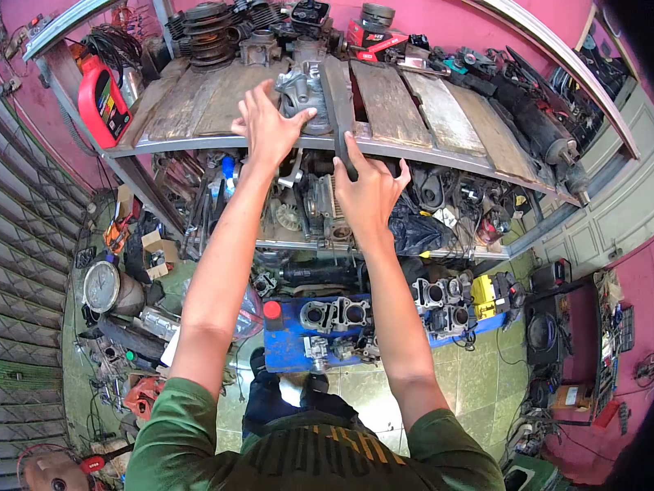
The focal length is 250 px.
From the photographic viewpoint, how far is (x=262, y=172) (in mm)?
347

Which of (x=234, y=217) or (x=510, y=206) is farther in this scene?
(x=510, y=206)

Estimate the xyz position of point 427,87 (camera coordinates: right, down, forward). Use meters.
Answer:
(0.326, -0.481, 0.621)

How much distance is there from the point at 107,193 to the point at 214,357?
78.24 inches

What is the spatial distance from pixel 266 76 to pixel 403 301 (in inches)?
24.72

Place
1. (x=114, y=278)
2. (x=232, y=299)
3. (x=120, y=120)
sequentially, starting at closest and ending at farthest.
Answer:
(x=232, y=299)
(x=120, y=120)
(x=114, y=278)

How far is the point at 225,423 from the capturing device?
105.6 centimetres

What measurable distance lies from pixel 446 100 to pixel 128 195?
1846mm

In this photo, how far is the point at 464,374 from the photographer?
129.6 centimetres

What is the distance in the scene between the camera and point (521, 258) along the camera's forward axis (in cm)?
165.3

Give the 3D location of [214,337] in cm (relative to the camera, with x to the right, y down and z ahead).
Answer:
(-14.0, 11.7, 28.3)

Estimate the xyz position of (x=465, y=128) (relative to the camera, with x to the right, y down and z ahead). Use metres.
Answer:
(0.378, -0.307, 0.549)

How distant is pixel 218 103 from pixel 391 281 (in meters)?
0.520

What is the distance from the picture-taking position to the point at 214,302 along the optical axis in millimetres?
296

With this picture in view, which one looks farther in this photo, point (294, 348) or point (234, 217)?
point (294, 348)

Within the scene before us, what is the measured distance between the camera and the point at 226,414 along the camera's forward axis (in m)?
1.074

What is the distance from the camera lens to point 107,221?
1354 mm

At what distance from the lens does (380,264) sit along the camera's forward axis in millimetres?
354

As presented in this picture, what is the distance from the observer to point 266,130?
34.3cm

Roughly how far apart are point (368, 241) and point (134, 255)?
1.668 m

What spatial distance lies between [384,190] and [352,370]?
3.962 ft

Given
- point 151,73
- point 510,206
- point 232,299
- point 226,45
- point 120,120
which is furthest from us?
point 510,206

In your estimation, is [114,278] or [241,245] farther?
[114,278]
